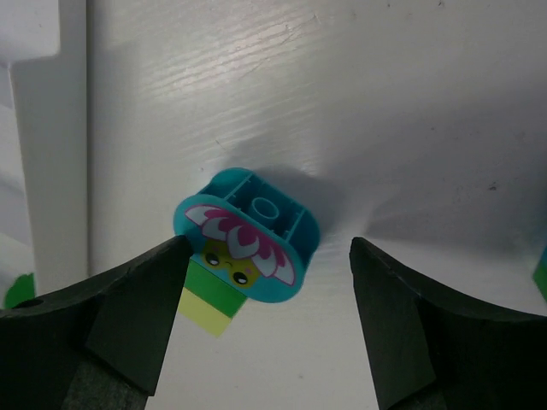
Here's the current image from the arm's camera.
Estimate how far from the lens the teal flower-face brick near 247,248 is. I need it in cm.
14.1 cm
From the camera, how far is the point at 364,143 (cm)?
13.9 cm
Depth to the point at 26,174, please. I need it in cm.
15.1 cm
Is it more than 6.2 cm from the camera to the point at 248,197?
yes
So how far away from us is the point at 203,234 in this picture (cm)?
14.5 cm
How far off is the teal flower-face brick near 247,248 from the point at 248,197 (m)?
0.024 m
